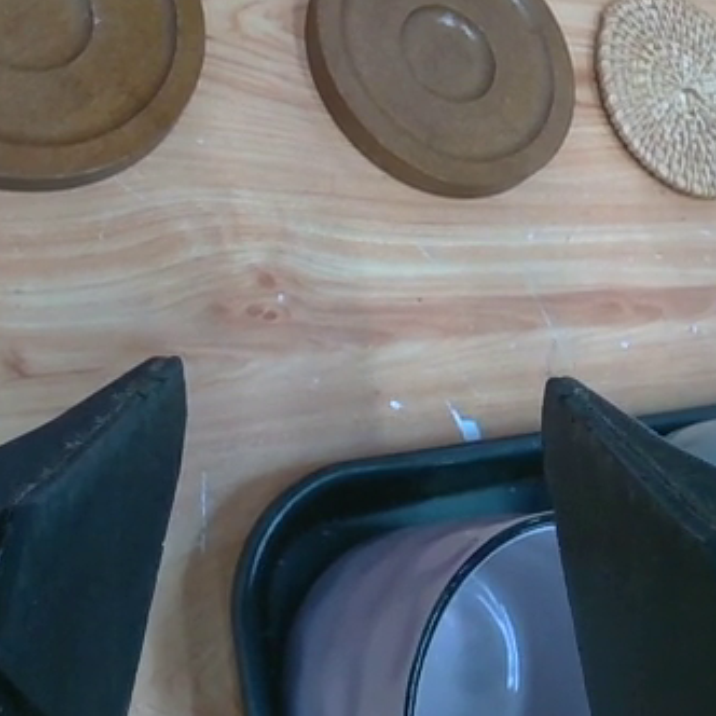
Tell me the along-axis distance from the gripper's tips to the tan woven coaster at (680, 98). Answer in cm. 22.0cm ahead.
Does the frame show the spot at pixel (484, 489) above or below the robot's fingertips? The spot at pixel (484, 489) appears below the robot's fingertips in the frame.
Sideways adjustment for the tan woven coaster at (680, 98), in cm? Approximately 13.4cm right.
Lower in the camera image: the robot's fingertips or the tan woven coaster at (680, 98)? The robot's fingertips are lower in the camera image.
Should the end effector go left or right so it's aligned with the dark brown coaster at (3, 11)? That's left.
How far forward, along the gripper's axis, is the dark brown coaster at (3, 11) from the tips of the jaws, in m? 0.135m more.
